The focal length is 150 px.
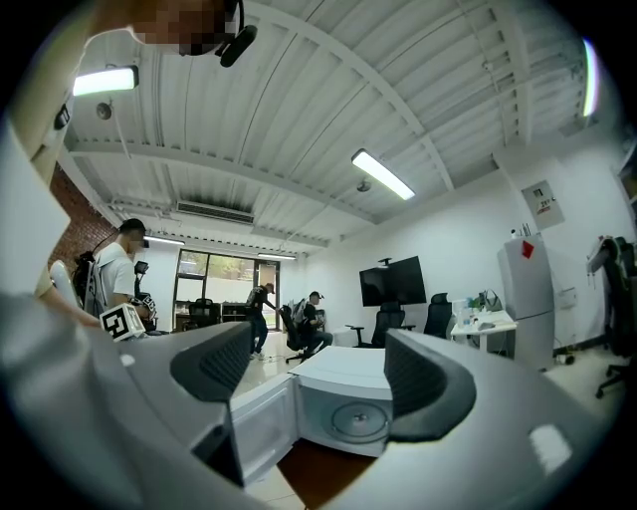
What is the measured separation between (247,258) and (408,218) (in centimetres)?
448.3

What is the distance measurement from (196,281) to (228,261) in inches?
43.31

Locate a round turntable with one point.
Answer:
(355,419)

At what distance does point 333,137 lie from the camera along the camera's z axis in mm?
1695

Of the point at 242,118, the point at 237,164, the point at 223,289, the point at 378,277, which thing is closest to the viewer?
the point at 242,118

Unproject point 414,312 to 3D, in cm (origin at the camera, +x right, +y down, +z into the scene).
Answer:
(175.0, 115.1, 228.4)

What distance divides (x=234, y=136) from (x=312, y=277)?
3.980 metres

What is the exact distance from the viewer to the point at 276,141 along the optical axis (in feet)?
5.605

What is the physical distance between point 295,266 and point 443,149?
4.697 m

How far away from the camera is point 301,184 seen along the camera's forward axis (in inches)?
96.93

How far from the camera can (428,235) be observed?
239.7cm

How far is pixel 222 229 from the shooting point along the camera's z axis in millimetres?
3132

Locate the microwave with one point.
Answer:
(348, 389)

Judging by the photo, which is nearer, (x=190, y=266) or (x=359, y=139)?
(x=359, y=139)

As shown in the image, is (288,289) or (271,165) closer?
(271,165)

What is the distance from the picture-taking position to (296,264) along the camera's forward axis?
492.7 cm

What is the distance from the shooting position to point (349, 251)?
3791mm

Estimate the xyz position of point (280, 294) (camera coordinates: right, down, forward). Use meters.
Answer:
(-1.119, 1.419, 4.405)

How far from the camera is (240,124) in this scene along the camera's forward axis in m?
1.394
